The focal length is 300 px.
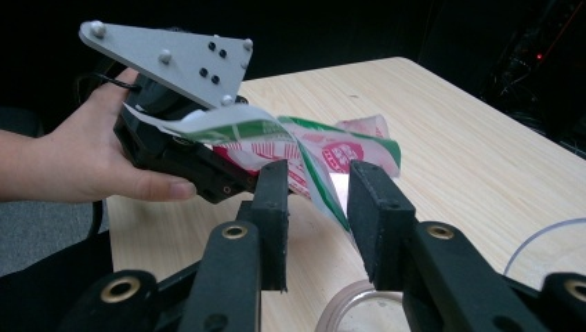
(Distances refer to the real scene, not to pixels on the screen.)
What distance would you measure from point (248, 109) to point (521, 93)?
6.787 ft

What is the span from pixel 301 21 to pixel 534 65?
1.34m

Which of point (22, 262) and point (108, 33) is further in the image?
point (22, 262)

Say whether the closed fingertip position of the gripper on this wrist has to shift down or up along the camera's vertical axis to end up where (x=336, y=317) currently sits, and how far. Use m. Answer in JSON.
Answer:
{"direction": "down", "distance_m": 0.068}

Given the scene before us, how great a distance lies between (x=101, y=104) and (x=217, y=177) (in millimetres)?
87

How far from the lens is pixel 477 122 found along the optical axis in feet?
1.58

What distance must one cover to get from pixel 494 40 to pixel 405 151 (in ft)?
4.35

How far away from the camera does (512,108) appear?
5.590 ft

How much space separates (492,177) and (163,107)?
39.6 centimetres

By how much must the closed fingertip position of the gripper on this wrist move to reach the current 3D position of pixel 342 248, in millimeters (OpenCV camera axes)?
(39, 70, 175)

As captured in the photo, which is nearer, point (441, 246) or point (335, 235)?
point (441, 246)

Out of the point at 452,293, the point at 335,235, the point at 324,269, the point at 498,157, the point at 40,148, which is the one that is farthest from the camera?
the point at 498,157

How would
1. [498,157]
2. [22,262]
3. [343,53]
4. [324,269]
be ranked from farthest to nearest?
[343,53], [22,262], [498,157], [324,269]

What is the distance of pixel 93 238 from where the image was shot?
35.1cm

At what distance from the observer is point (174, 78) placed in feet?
0.46

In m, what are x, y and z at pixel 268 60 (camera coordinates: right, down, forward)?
(-0.096, -0.444, 1.246)

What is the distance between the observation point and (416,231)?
2.80 inches

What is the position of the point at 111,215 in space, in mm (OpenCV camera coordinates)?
(-178, 48, 294)

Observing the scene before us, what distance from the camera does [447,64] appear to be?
57.52 inches

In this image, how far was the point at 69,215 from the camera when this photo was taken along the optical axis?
1.04 m

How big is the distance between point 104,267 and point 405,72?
0.59 metres

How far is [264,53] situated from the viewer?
1.21 metres

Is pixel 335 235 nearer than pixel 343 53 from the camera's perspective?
Yes

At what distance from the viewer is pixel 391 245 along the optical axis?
7.7 centimetres

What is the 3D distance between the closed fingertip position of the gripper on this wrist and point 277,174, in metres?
0.02

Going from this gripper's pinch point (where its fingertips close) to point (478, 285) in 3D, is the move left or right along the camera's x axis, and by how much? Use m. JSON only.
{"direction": "right", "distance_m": 0.025}

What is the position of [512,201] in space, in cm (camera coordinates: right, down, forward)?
(26.3, 4.1, 35.4)
